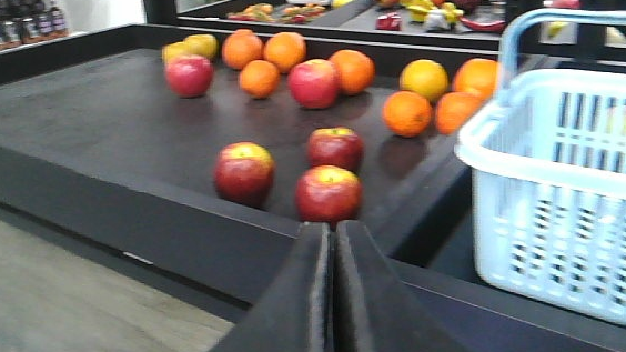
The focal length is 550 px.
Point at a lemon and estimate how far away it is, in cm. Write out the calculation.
Position in the image: (423, 77)
Edges: (404, 69), (448, 88)
Size in the image = sqrt((448 - 404)**2 + (88 - 69)**2) = 48 px
Physical size ~ 8.6 cm
Depth = focal length * physical size / size in the image = 550 * 8.6 / 48 = 98.5 cm
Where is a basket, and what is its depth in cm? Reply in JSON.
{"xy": [573, 151], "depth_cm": 67.7}
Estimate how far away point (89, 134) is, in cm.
97.3
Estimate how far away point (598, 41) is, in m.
0.991
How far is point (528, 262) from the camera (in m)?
0.483
